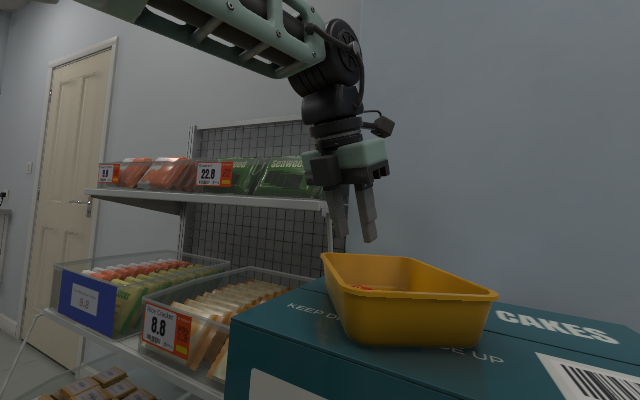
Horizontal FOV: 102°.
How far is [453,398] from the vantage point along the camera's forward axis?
0.605 ft

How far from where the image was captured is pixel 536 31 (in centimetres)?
45.2

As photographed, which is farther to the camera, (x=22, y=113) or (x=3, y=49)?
(x=3, y=49)

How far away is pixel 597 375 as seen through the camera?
0.219 metres

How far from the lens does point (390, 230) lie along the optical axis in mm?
532

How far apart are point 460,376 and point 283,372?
154 millimetres

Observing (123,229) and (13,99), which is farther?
(13,99)

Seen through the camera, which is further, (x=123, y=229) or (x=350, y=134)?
(x=123, y=229)

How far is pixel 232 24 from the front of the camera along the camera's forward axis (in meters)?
0.196

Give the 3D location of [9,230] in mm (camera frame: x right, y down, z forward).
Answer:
(-2495, 245, 2072)

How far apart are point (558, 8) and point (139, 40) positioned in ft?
6.198

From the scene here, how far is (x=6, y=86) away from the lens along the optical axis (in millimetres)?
2327

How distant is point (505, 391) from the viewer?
189mm

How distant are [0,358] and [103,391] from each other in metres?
1.678

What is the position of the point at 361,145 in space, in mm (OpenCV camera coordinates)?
(47, -61, 289)

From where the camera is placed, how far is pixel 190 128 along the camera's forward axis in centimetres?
117.5

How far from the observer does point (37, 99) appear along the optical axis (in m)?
2.026

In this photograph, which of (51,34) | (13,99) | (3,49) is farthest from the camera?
(3,49)

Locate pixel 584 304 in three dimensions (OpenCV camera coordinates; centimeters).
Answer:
(41.1, 16.2, 40.1)

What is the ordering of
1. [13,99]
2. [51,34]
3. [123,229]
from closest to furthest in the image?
[123,229], [51,34], [13,99]

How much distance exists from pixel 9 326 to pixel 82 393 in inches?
79.88

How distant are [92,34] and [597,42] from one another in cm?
252.2

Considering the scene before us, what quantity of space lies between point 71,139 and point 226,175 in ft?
6.269
